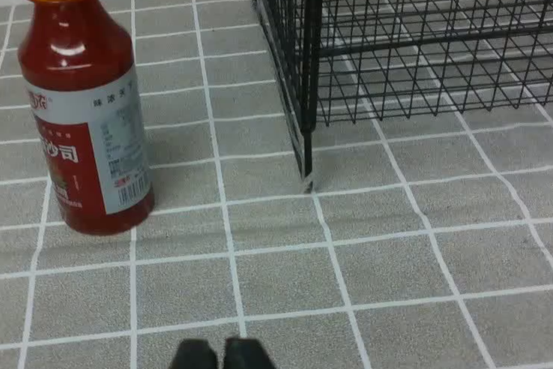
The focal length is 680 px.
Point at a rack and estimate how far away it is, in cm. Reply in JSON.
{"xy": [416, 26], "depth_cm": 48.1}
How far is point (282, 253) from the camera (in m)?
0.324
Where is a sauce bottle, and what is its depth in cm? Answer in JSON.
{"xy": [77, 62], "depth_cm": 27.0}
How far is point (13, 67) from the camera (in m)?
0.469
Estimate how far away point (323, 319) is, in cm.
29.3
